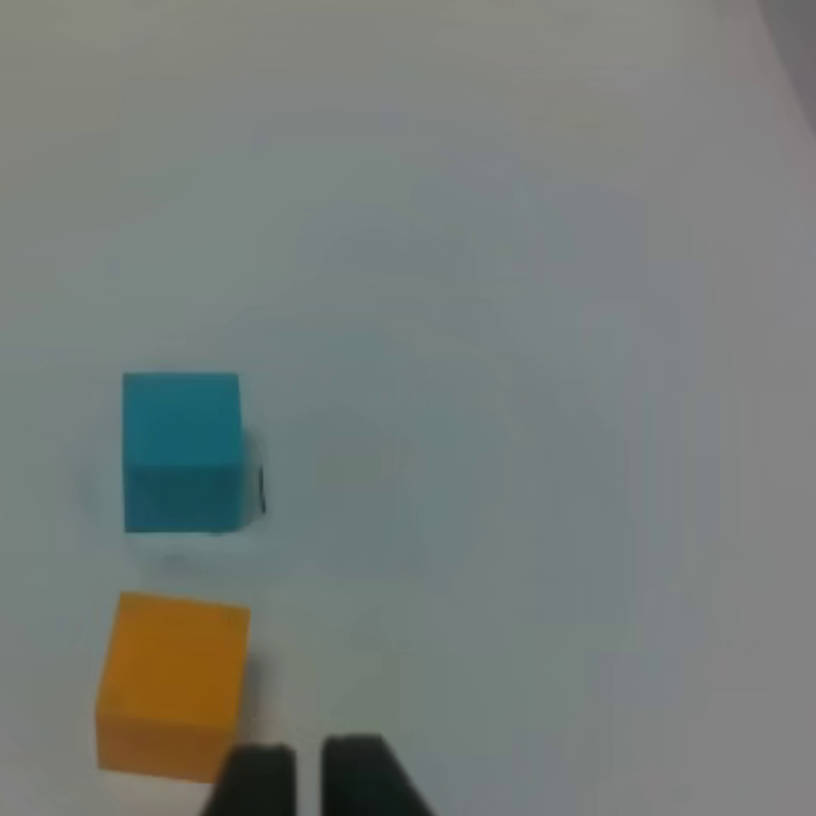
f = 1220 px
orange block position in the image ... (172,684)
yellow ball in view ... N
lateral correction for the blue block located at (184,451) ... Left by 2.4 cm
